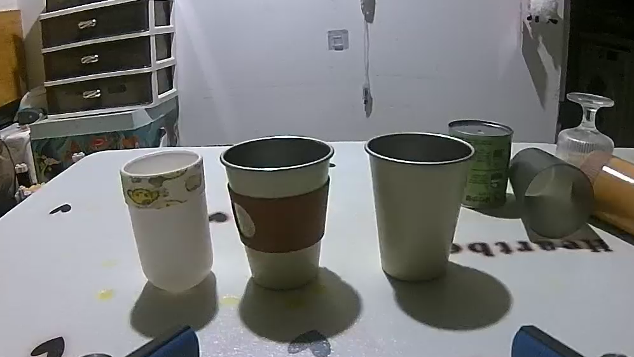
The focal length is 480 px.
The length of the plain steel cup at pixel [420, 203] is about 11.7cm.
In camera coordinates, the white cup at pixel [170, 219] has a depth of 31.5cm.
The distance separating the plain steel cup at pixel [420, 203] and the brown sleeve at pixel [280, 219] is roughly 9.8cm.
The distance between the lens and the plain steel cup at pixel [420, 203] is 33.1cm.
